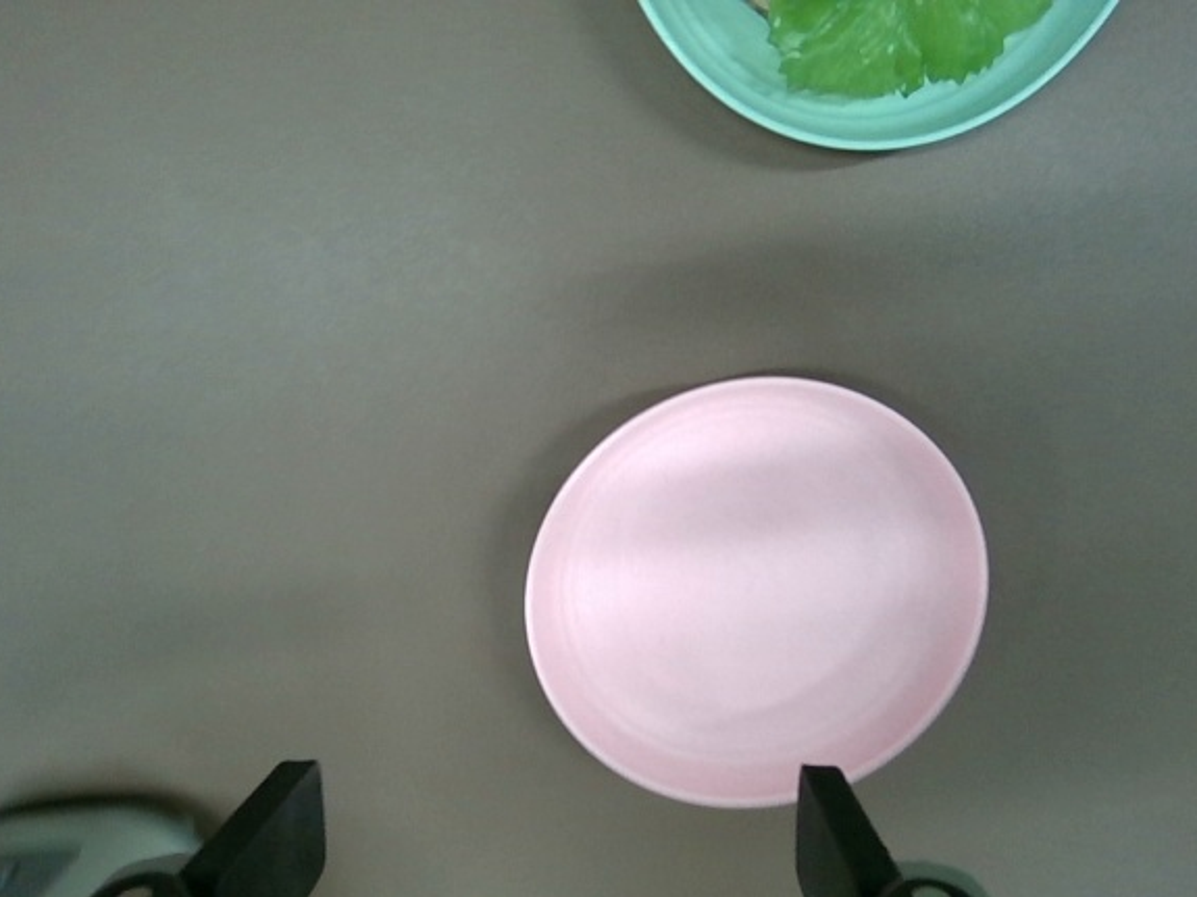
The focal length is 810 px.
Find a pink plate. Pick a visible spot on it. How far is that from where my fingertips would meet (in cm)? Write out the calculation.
Where the fingertips would meet: pixel (559, 813), depth ≈ 16.4 cm
Pink plate: pixel (758, 583), depth ≈ 36.9 cm
Forward = object depth - fingertip depth = 36.9 - 16.4 = 20.5 cm
Right of the fingertips ≈ 7.8 cm
Down from the fingertips ≈ -2.8 cm
Total distance = √(forward² + right² + down²) = √(20.5² + 7.8² + (-2.8)²) = 22.1 cm
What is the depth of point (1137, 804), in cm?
40.5
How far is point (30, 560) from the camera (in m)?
0.363
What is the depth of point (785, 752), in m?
0.383
